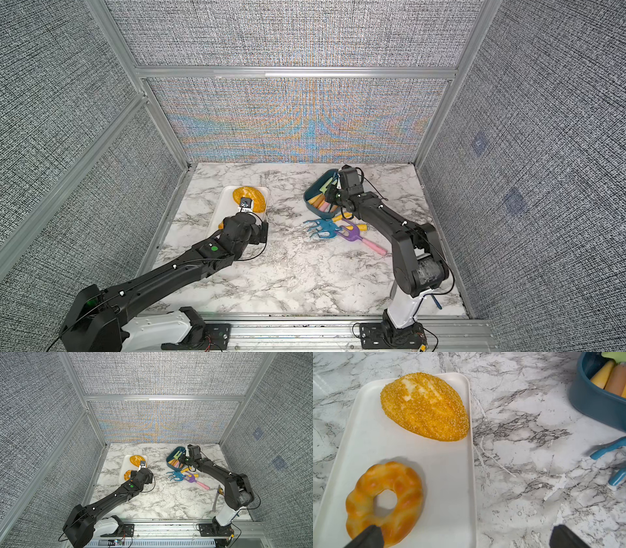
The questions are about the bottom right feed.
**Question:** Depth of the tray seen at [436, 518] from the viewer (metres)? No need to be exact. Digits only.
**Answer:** 0.25

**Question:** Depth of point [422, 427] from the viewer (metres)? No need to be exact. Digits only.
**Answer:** 0.27

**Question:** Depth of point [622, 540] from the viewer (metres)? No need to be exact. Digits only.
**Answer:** 0.23

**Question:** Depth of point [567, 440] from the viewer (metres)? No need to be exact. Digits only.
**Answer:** 0.28

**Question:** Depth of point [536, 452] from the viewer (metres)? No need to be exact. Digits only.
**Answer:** 0.28

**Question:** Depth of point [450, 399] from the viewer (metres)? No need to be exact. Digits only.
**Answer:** 0.26

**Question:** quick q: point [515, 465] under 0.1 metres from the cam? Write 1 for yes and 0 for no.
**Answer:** 0

